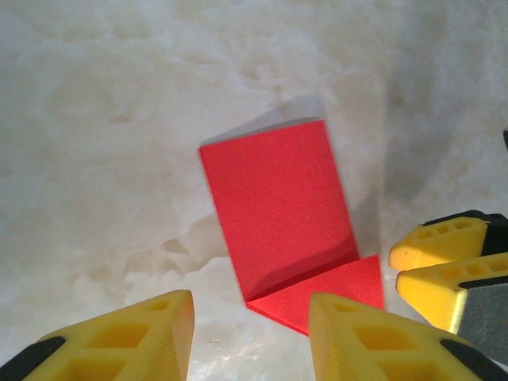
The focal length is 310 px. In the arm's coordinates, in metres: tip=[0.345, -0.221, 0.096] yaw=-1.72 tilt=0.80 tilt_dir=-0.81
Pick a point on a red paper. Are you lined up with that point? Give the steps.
Red paper: pixel (274, 182)
Going straight down, the gripper lands at: (168, 278)
Error right in the picture ≈ 0.065 m
Error up in the picture ≈ 0.055 m
Picture right, in the arm's axes = (cos(yaw), sin(yaw)) = (cos(-1.72), sin(-1.72)) = (-0.149, -0.989)
Picture up, in the arm's axes = (-sin(yaw), cos(yaw)) = (0.989, -0.149)
Move = error right × picture right + error up × picture up = 0.065 × (-0.149, -0.989) + 0.055 × (0.989, -0.149) = (0.045, -0.072) m
New position = tip + move = (0.345, -0.221) + (0.045, -0.072) = (0.390, -0.293) m
Length of the move = √(0.045² + (-0.072)²) = 0.085 m
Lined up (within 0.02 m)? 0.085 ≥ 0.02, so no
